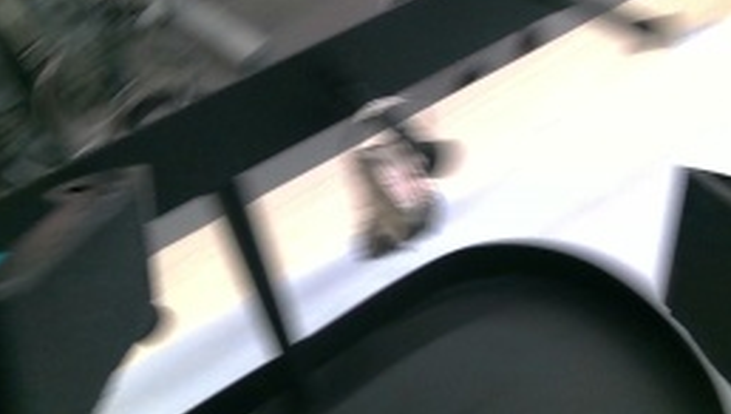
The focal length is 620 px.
Looking at this photo, what's the depth of the surface at (15, 86), in mm? No need to be exact.
Answer: 1262 mm.
camera to the surface at (355, 324) distance pls
In mm, please. No need to be exact.
Answer: 299 mm.
how far the surface at (355, 324) from the surface at (165, 12)
In mm, please. No need to be exact.
Answer: 1692 mm.
Range to the surface at (301, 214), in mm? No need to be exact.
Answer: 393 mm.
Give me the depth of the surface at (24, 103). In mm, please. No need to be exact.
Answer: 1295 mm.
Need depth of the surface at (395, 324) from the camera. In mm, please. No need to be exact.
Answer: 313 mm.
Range to the surface at (534, 378), in mm? No need to be exact.
Answer: 292 mm.
